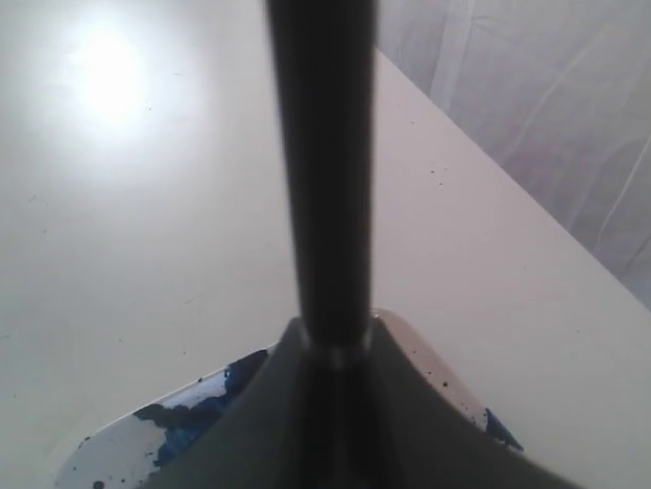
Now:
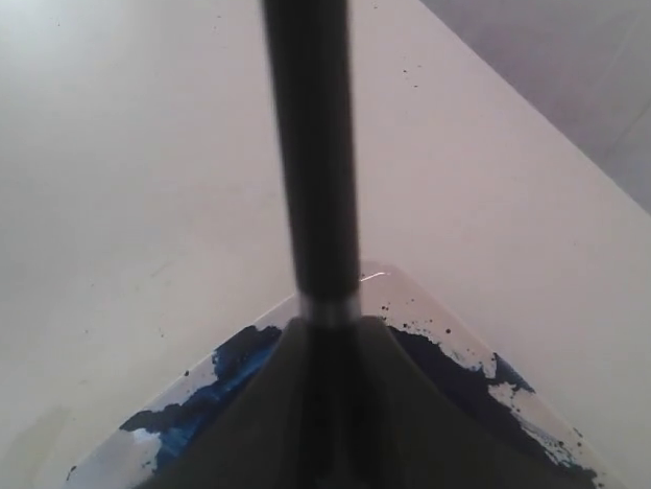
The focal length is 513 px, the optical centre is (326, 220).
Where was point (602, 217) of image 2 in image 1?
[606, 312]
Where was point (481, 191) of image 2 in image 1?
[491, 274]
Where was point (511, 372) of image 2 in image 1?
[502, 428]
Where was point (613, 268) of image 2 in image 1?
[614, 356]
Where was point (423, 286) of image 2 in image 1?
[426, 344]
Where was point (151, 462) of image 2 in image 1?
[154, 453]
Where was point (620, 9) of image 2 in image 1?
[625, 136]
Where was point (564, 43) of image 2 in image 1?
[578, 164]
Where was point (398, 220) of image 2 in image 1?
[410, 287]
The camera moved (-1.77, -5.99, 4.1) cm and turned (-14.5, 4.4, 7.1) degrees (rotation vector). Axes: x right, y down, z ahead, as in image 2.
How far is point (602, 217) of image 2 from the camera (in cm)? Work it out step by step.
In image 1: (606, 312)
Lens distortion: small
Corrected for the turn = (606, 312) rotated by (14.5, -4.4, -7.1) degrees = (557, 149)
Disparity in y = 149 - 217 = -68 px
Pixels from centre = 149 - 220 = -71 px
Depth = (focal length * move down - pixels from centre * move ahead) / disparity = (513 * (-5.99) - (-71) * 4.1) / (-68) = (-3072.87 - (-291.1)) / (-68) = -2781.77 / (-68) = 40.9 cm
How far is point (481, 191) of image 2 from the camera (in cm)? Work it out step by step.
In image 1: (491, 274)
Lens distortion: small
Corrected for the turn = (491, 274) rotated by (14.5, -4.4, -7.1) degrees = (447, 126)
Disparity in y = 126 - 191 = -65 px
Pixels from centre = 126 - 220 = -94 px
Depth = (focal length * move down - pixels from centre * move ahead) / disparity = (513 * (-5.99) - (-94) * 4.1) / (-65) = (-3072.87 - (-385.4)) / (-65) = -2687.47 / (-65) = 41.3 cm
